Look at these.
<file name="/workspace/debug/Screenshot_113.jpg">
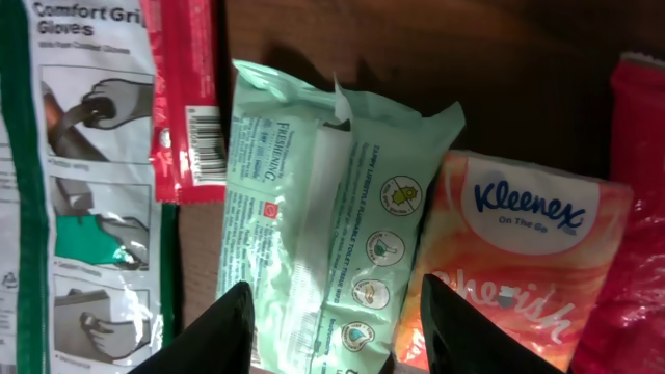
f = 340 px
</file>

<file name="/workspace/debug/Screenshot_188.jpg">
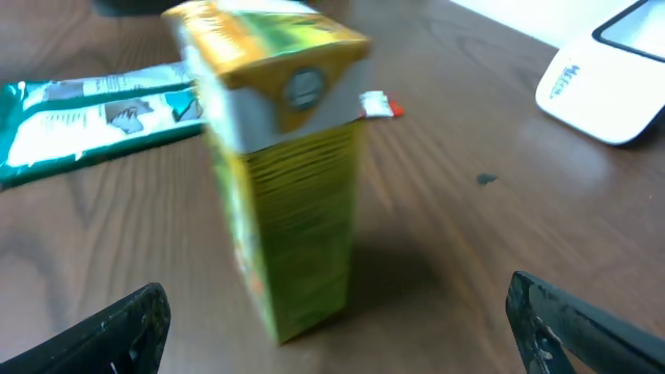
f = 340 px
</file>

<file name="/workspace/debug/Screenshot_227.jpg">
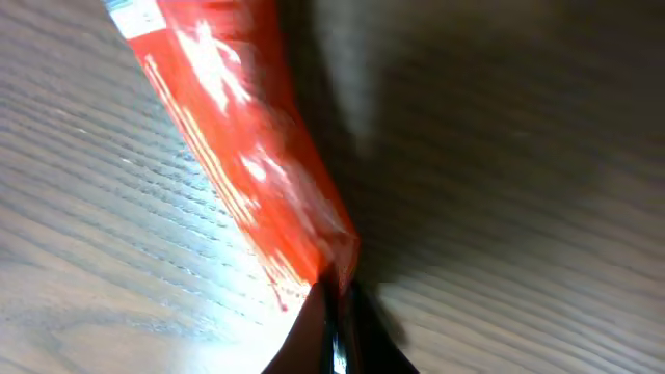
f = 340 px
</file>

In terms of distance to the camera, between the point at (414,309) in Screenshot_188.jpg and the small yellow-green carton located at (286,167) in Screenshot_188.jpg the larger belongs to the point at (414,309) in Screenshot_188.jpg.
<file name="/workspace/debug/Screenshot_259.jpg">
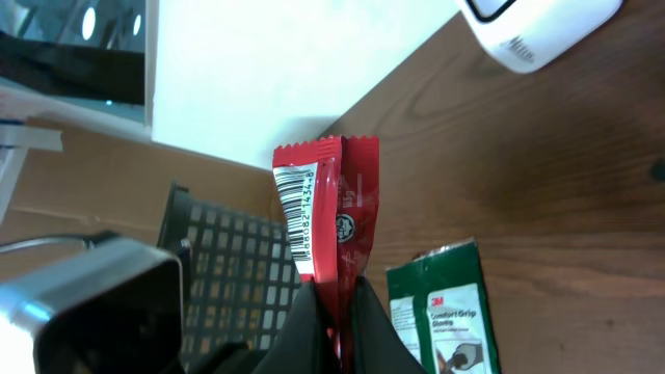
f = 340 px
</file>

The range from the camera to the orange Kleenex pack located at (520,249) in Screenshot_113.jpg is 9.7 centimetres.
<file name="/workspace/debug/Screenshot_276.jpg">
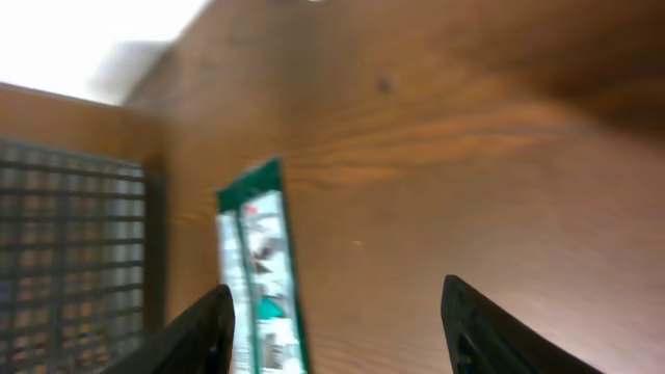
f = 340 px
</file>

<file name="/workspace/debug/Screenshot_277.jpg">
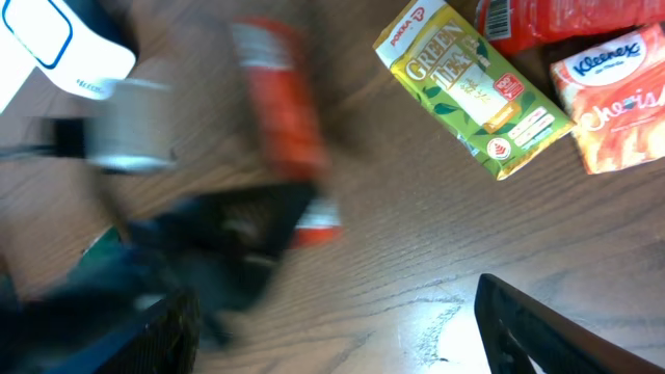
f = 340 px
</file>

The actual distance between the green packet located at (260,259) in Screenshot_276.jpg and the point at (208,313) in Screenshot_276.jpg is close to 30.3 centimetres.
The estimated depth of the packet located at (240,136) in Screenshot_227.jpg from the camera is 7.7 centimetres.
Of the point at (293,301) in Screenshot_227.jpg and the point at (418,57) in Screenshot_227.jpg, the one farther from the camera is the point at (293,301) in Screenshot_227.jpg.
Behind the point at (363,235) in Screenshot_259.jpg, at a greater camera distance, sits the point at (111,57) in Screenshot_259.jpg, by 63.8 centimetres.
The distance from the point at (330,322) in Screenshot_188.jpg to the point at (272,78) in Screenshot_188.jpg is 12.9 centimetres.
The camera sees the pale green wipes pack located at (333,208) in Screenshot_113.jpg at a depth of 11.1 centimetres.
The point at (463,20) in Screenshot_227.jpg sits 6.7 centimetres from the camera.
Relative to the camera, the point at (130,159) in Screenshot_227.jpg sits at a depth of 9.3 centimetres.
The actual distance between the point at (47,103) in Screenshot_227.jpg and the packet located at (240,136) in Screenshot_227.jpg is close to 5.8 centimetres.
